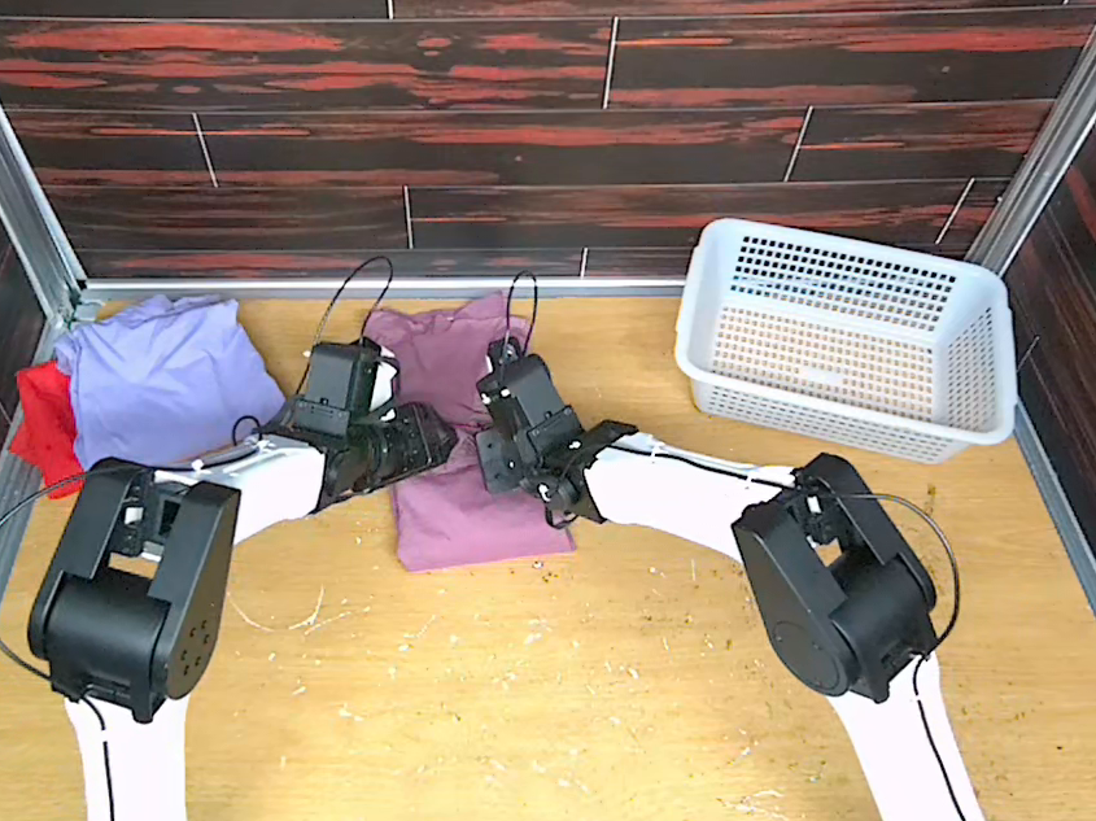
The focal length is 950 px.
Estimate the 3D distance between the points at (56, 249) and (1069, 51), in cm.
118.2
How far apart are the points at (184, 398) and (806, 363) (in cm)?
72.4
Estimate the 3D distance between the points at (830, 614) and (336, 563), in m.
0.549
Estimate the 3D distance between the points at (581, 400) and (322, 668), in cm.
42.0
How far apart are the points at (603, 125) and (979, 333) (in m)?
0.489
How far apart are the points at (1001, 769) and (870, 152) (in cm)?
65.3
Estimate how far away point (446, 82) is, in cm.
101.2
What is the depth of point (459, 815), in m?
0.831
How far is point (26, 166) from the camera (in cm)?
111.4
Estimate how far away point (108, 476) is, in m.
0.571
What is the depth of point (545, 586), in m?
0.969
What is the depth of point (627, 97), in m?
1.033
